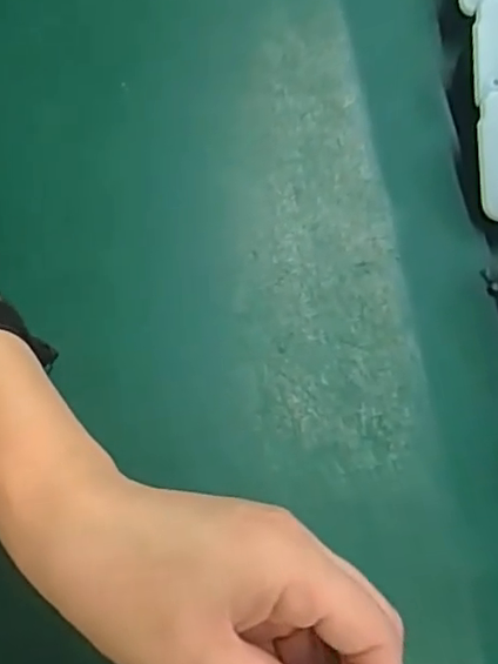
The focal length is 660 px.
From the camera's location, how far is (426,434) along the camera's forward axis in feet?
1.058

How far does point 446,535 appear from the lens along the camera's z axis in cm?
31.3

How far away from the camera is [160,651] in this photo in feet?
0.631

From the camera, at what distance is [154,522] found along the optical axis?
0.201 meters

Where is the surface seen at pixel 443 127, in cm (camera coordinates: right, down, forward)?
(10.9, -11.7, 39.1)

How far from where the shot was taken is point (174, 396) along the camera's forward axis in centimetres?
30.8

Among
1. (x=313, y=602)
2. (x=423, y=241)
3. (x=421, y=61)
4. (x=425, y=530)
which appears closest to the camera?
(x=313, y=602)

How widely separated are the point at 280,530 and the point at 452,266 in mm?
205

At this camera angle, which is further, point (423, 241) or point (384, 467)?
point (423, 241)

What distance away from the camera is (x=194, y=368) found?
315mm

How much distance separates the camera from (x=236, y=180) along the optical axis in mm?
358

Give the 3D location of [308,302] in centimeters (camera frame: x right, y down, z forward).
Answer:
(2.8, -1.5, 33.7)

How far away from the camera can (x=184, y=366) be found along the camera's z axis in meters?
0.314

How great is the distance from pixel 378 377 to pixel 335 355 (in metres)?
0.022

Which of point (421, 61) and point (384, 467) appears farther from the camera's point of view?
point (421, 61)

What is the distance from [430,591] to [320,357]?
11.1 centimetres

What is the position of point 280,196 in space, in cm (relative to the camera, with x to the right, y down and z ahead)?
(1.6, -7.2, 35.4)

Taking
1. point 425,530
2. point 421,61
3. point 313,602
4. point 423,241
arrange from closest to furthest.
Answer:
point 313,602 < point 425,530 < point 423,241 < point 421,61

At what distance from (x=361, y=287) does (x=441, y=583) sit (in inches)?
5.45

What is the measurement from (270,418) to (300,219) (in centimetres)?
10.8

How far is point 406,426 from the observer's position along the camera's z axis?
1.056 feet

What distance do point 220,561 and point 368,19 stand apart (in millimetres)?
349

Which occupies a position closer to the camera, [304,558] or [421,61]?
[304,558]
